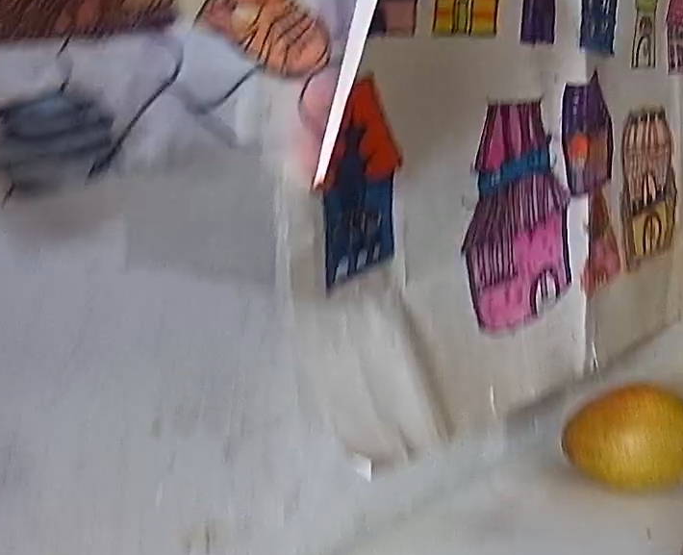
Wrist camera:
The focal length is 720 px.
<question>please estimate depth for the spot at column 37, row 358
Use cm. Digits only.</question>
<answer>20.7</answer>
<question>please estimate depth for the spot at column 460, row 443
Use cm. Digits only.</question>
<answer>33.5</answer>
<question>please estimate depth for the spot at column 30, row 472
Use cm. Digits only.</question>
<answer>20.8</answer>
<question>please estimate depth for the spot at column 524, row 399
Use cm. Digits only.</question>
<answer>34.5</answer>
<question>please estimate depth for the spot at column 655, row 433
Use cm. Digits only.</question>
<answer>30.3</answer>
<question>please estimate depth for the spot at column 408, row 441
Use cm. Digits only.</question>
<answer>28.1</answer>
